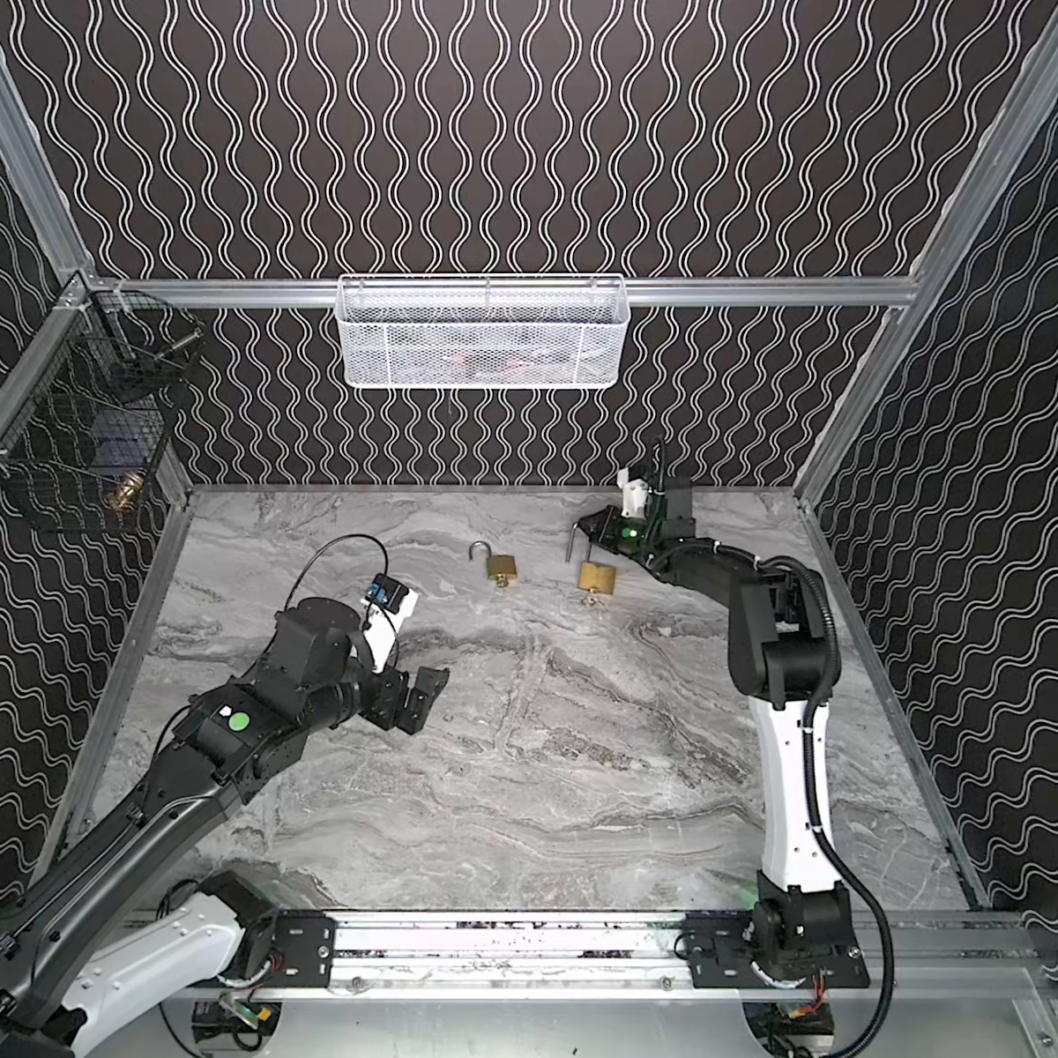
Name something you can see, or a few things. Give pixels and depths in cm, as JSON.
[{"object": "small brass padlock", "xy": [500, 569], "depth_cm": 111.0}]
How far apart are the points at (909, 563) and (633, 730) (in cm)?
48.3
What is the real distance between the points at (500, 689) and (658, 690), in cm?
23.4
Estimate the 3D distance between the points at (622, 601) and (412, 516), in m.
0.400
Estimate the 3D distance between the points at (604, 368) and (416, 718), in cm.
55.2
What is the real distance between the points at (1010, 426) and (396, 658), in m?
0.854
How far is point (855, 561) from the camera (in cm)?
113.8
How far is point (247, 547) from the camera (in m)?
1.150
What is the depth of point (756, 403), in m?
1.124
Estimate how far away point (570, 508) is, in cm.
120.4
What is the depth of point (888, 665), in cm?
104.2
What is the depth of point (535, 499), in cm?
122.0
